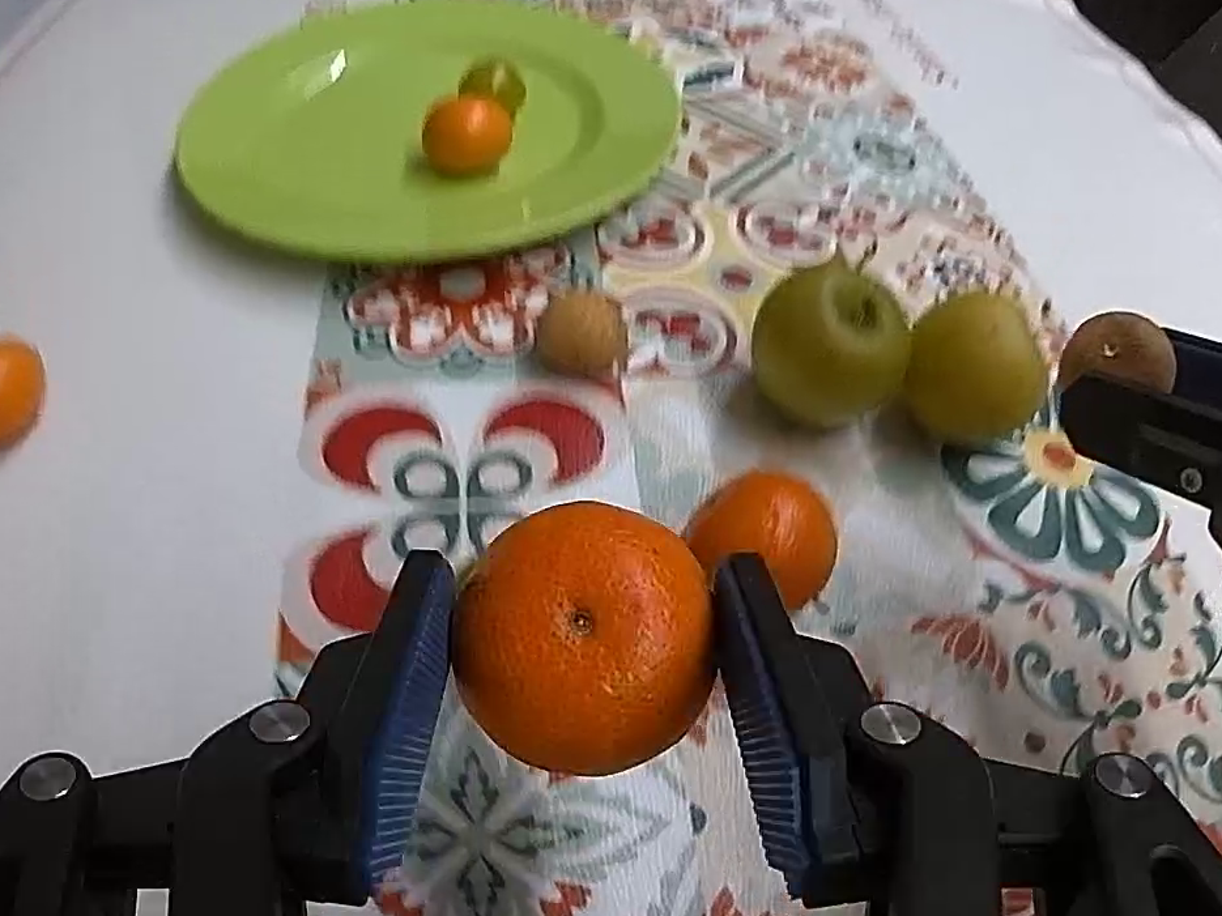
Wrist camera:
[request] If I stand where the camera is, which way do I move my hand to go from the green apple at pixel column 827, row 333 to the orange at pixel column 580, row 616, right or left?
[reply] left
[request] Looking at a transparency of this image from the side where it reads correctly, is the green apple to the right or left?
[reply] right
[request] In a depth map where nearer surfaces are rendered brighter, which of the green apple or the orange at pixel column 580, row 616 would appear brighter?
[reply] the orange
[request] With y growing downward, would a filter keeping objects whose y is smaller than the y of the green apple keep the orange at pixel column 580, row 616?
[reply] no
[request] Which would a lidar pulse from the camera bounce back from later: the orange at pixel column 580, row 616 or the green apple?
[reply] the green apple
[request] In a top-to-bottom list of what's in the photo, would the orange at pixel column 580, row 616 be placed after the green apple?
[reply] yes
